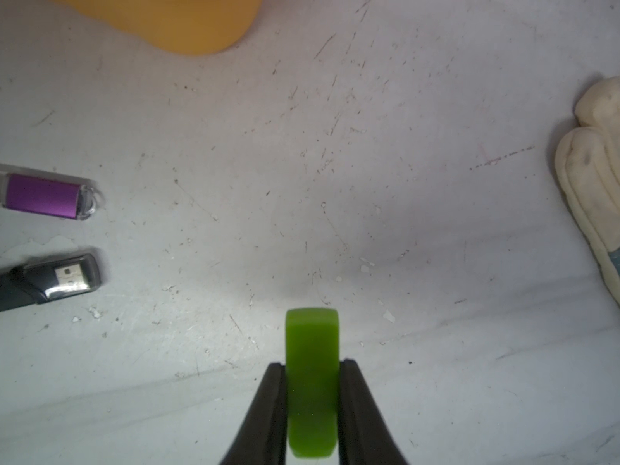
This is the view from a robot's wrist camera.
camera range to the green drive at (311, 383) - 8.4 cm
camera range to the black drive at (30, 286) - 13.4 cm
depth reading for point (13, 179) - 12.9 cm
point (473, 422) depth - 19.8 cm
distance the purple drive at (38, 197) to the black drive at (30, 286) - 4.3 cm
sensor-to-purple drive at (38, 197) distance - 13.1 cm
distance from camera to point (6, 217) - 13.6 cm
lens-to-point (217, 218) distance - 15.4 cm
